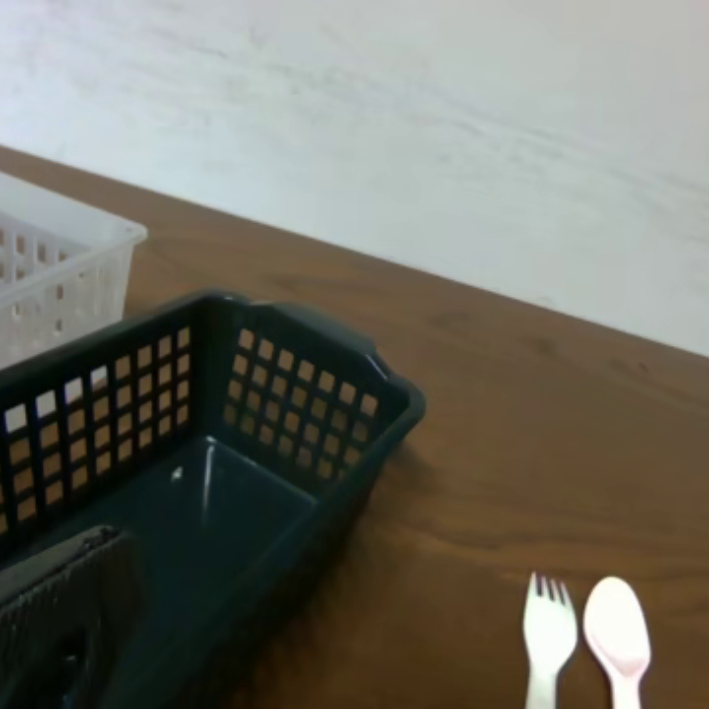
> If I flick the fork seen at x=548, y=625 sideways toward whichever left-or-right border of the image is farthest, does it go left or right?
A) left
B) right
A
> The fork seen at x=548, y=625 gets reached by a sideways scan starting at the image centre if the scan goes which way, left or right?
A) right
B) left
A
